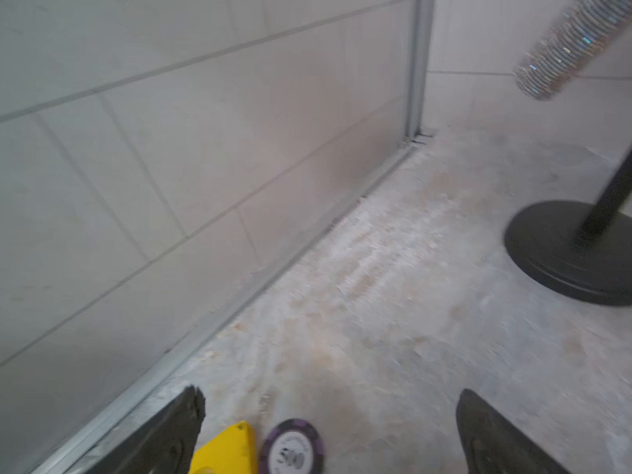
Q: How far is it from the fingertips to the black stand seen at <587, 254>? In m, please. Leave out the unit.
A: 0.262
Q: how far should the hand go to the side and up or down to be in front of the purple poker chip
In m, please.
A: 0.023 to the left, 0.086 down
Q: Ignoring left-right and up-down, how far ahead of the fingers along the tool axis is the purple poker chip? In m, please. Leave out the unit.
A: 0.027
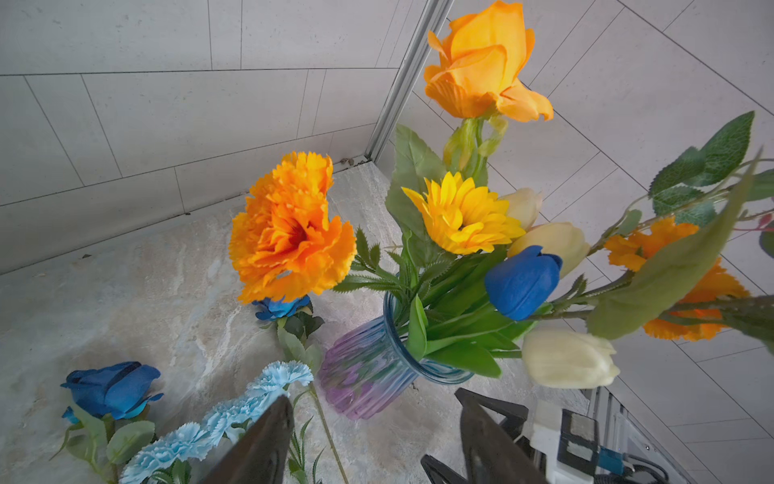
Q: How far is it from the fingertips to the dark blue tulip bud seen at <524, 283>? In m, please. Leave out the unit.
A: 0.110
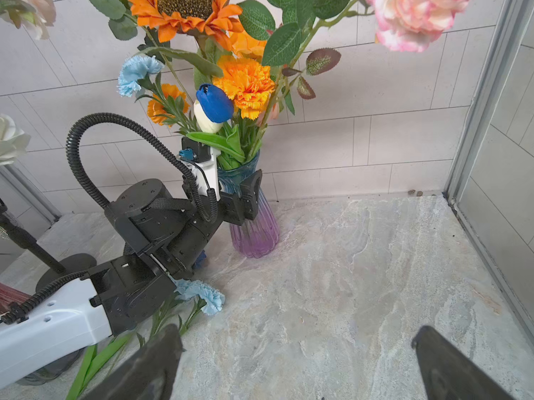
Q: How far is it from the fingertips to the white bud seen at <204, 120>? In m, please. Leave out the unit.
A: 0.280
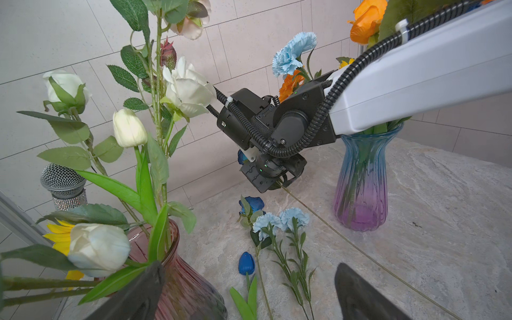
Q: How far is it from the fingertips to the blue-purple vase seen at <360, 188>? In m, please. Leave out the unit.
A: 0.338
